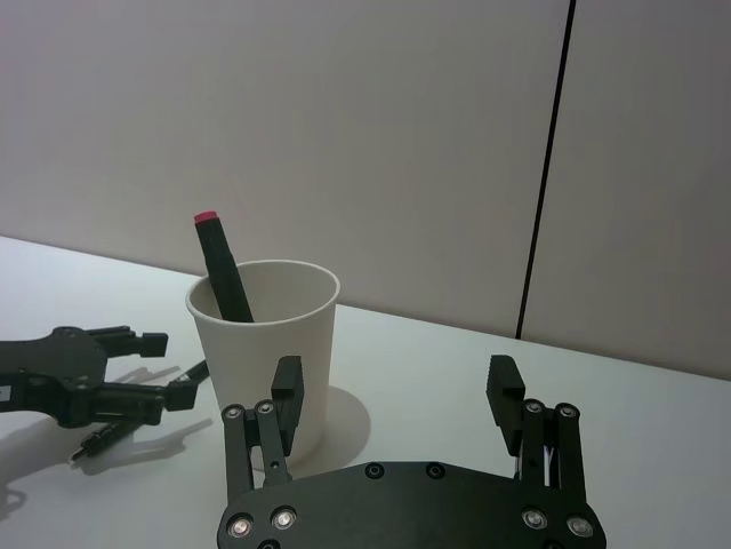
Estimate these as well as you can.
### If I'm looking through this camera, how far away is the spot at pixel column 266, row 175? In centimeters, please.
About 47 centimeters.

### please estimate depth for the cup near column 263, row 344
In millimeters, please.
About 229 millimeters.

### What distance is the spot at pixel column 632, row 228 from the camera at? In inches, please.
About 14 inches.

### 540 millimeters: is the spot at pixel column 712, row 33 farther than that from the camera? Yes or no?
No.

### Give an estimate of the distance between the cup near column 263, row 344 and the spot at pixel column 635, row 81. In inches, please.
About 13 inches.

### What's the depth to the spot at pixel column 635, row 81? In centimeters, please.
About 32 centimeters.

